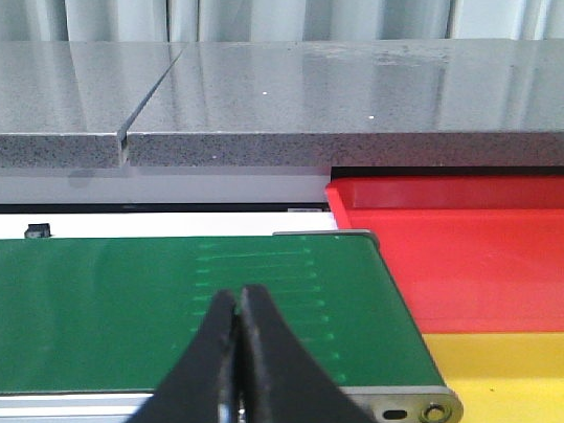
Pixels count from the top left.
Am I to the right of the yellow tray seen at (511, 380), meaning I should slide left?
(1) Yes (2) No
(2) No
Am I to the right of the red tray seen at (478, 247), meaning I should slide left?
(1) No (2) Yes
(1) No
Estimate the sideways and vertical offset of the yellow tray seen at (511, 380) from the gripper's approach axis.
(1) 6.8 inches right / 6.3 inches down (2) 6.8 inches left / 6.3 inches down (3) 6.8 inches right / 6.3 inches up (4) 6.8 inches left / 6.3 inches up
(1) 6.8 inches right / 6.3 inches down
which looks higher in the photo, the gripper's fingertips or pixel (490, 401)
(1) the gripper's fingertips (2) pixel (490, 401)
(1) the gripper's fingertips
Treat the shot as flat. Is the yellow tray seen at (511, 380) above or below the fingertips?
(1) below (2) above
(1) below
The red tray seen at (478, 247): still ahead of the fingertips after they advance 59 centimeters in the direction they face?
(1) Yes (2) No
(2) No
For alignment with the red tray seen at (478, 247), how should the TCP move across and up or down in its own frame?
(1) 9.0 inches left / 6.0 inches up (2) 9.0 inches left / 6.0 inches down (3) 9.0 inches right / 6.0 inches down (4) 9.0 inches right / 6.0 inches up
(3) 9.0 inches right / 6.0 inches down
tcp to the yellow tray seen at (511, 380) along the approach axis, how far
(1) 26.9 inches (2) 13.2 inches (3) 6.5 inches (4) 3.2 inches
(3) 6.5 inches
